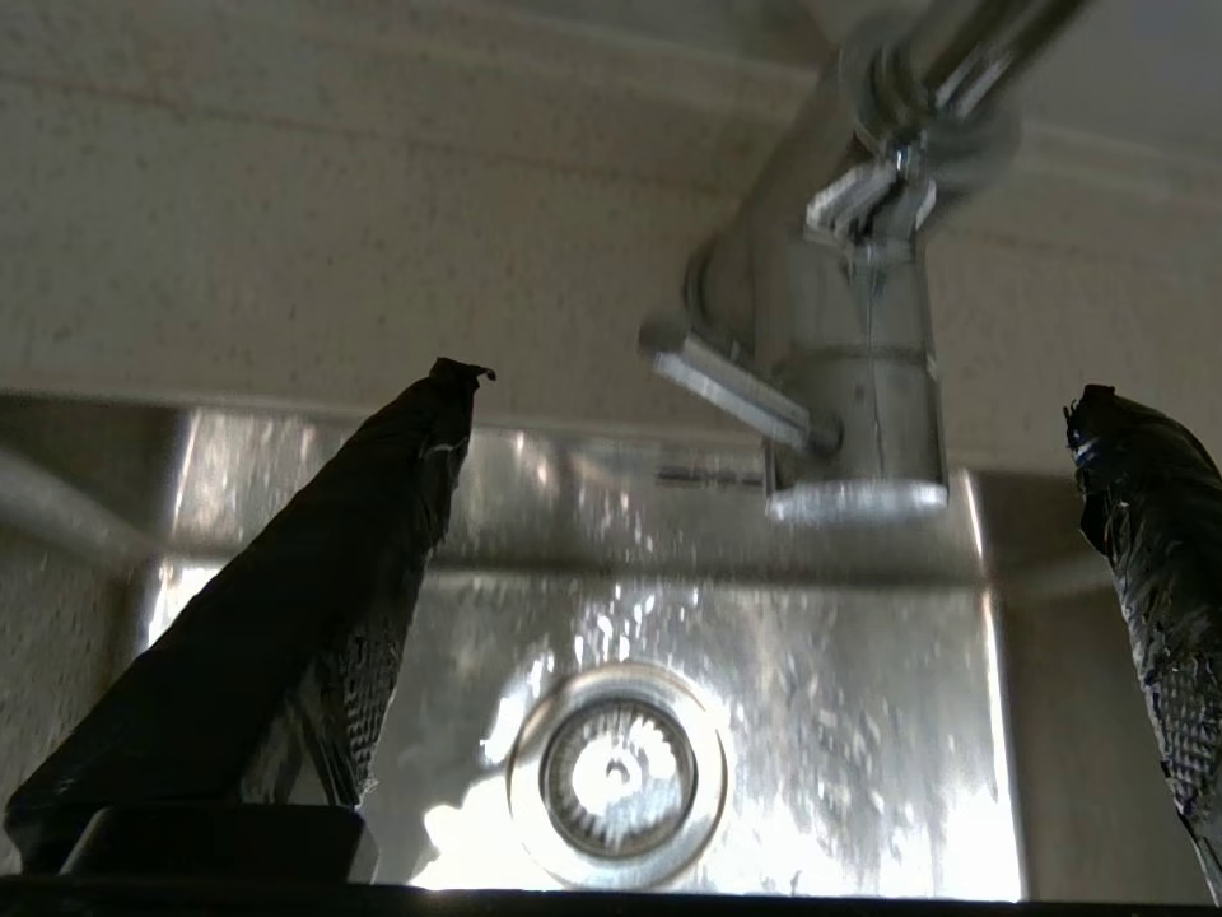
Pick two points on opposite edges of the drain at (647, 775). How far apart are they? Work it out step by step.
Actual span ≈ 11.4 cm
Edge pixels: (509, 775), (724, 775)
Apparent span = 724 − 509 = 215 px
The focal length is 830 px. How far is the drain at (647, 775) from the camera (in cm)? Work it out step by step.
Distance = focal length × actual span ÷ apparent span = 830 × 11.4 ÷ 215 = 44.0 cm
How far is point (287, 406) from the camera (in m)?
0.228
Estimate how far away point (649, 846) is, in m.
0.429
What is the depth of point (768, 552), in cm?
46.3
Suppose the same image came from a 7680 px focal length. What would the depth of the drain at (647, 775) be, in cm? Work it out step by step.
Distance = focal length × actual span ÷ apparent span = 7680 × 11.4 ÷ 215 = 407.2 cm
